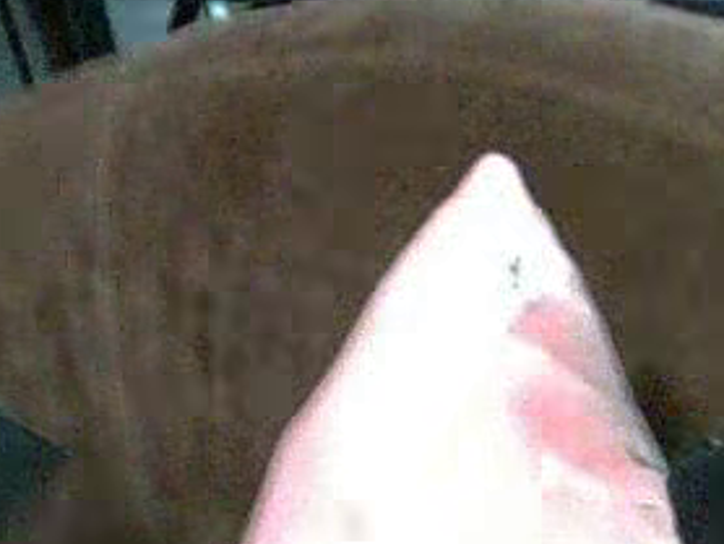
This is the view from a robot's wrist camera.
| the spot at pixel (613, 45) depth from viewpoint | 483 millimeters |
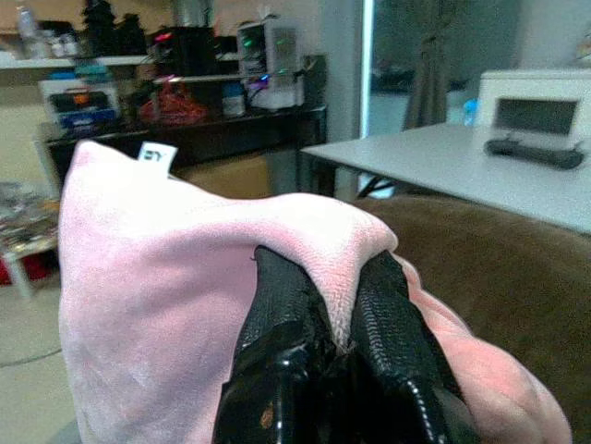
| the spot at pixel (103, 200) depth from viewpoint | 165 millimeters |
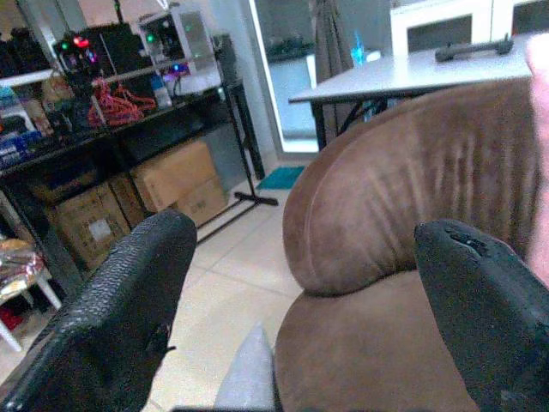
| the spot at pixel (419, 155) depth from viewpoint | 717 millimeters |
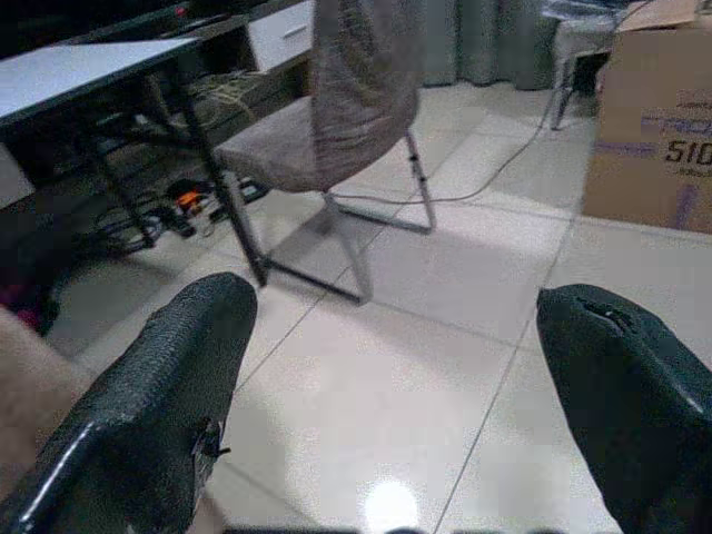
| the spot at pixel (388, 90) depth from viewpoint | 964 millimeters |
